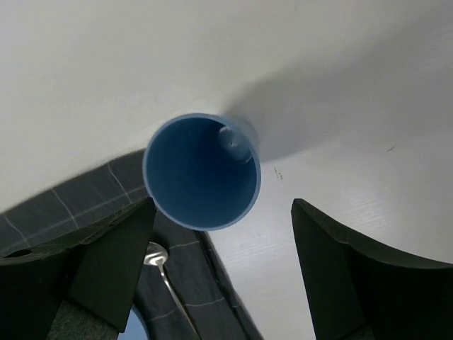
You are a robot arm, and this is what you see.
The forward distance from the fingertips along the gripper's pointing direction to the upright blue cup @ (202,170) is 10.0cm.
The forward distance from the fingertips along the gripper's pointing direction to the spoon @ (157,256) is 6.4cm.
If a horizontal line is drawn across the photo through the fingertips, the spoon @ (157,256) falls below it.
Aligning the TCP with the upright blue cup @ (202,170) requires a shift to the left.
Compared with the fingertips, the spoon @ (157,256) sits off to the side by 9.4cm to the left.
